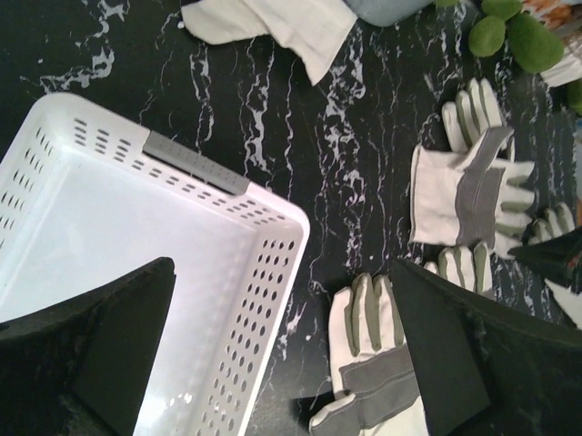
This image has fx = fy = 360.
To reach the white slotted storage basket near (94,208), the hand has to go left.
